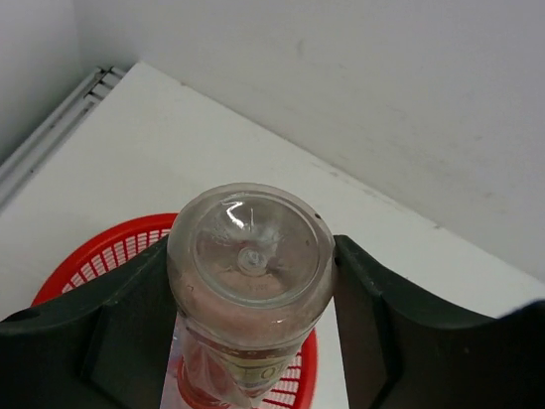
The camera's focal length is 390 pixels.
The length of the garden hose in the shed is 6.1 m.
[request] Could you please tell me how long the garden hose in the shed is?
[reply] The garden hose in the shed is 6.1 m long.
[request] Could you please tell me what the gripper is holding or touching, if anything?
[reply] The gripper is holding a clear plastic bottle with its base facing the camera.
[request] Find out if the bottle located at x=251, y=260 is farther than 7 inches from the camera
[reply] no
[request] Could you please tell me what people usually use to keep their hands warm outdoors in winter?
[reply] People usually wear gloves or mittens to keep their hands warm.
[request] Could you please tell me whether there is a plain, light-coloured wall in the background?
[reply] Yes, there is.
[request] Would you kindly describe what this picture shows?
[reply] A black gripper holds an upside-down clear plastic bottle over a red basket on a white surface, with a plain pale wall behind.
